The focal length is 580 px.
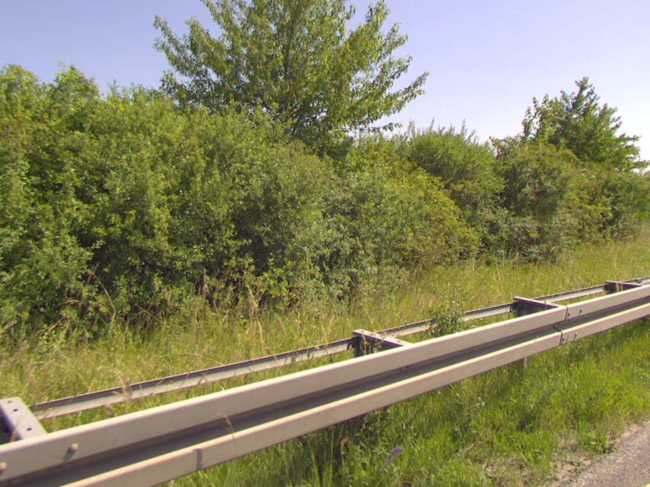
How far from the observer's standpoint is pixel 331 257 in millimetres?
8501

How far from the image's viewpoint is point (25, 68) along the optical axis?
716 cm

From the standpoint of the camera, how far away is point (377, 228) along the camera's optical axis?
8.80 m

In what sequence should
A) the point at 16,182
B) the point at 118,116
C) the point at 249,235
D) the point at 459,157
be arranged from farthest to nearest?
the point at 459,157 → the point at 249,235 → the point at 118,116 → the point at 16,182

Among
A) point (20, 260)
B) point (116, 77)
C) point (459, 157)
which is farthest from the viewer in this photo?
point (459, 157)

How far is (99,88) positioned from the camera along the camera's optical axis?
26.0 ft

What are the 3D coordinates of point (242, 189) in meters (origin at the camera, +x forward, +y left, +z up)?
(6.89, 1.01, 0.62)

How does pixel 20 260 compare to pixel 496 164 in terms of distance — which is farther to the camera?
pixel 496 164

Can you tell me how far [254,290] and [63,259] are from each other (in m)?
2.76

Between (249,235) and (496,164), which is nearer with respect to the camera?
(249,235)

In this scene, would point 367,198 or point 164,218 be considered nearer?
point 164,218

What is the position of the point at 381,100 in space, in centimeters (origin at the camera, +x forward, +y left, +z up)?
(1179, -116, 284)

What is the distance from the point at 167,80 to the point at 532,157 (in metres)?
8.80

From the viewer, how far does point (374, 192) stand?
9.42 metres

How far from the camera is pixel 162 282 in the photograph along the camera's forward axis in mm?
6233

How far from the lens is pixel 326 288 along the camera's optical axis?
782cm

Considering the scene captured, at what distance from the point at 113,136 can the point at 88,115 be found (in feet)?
3.15

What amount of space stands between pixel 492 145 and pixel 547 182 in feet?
5.61

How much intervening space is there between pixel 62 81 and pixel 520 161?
10972 mm

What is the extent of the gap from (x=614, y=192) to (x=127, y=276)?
16579 millimetres

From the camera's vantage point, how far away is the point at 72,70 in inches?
296

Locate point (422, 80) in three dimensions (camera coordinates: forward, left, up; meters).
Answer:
(11.51, -1.96, 3.15)

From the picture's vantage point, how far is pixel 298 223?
302 inches
